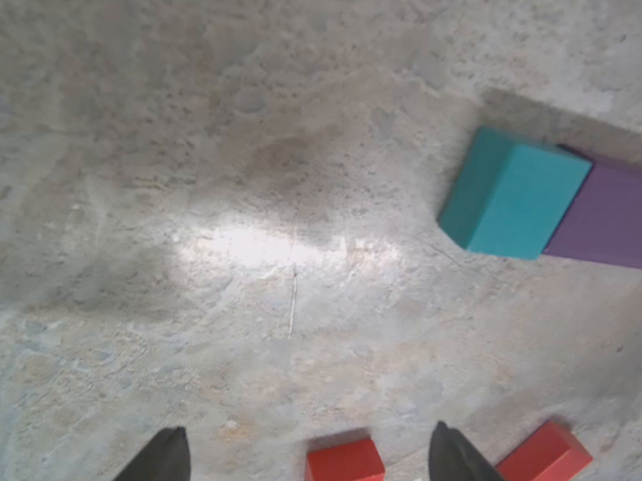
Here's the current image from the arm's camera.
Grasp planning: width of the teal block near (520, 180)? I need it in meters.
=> 0.032 meters
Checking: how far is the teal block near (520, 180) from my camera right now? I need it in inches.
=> 4.0 inches
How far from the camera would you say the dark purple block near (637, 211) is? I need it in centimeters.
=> 11.9 centimeters
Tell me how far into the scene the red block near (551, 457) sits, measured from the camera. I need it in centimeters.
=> 19.2 centimeters
